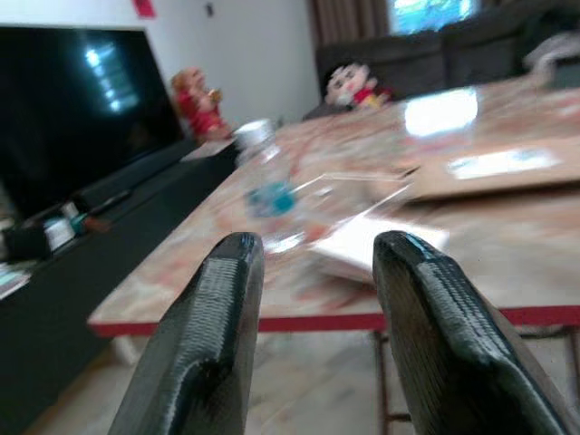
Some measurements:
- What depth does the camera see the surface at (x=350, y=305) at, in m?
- 0.295 m.
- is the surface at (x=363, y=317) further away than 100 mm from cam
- Yes.
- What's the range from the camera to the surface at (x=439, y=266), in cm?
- 7.1 cm.
